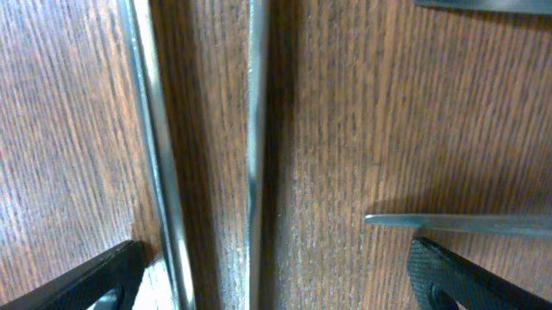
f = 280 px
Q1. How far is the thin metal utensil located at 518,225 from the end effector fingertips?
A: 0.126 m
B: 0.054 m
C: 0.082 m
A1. C

